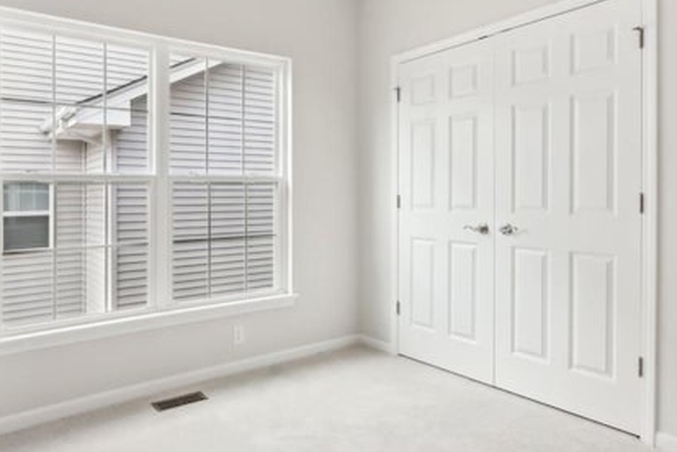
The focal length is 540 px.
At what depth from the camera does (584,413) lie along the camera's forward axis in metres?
2.91

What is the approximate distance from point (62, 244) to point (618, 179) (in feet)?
9.62

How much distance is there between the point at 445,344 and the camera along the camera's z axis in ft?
11.9

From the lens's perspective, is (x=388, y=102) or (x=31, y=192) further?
(x=388, y=102)

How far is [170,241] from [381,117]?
5.84 feet

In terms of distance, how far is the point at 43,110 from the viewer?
9.29 feet

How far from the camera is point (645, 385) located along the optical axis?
8.67 feet

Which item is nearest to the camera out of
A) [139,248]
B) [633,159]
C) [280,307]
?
[633,159]

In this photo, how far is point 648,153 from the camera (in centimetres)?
255

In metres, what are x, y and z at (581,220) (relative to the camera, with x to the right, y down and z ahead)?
(1.26, -0.04, 2.84)

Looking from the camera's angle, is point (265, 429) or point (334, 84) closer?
point (265, 429)

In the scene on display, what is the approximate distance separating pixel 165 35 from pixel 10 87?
92cm

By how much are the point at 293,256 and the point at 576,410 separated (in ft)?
6.51

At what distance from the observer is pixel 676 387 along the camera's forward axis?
254 centimetres

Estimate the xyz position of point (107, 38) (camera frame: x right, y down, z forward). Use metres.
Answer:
(-1.34, -1.08, 2.99)

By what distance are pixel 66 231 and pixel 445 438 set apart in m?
2.28

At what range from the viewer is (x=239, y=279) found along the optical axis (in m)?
3.68

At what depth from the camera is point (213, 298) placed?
3550 millimetres

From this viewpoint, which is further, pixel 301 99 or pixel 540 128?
pixel 301 99

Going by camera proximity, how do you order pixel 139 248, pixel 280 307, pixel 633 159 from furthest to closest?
1. pixel 280 307
2. pixel 139 248
3. pixel 633 159

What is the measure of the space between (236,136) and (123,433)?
74.9 inches

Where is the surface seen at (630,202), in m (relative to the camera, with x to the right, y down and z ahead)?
(1.41, -0.12, 2.64)

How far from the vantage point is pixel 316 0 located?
3.88m
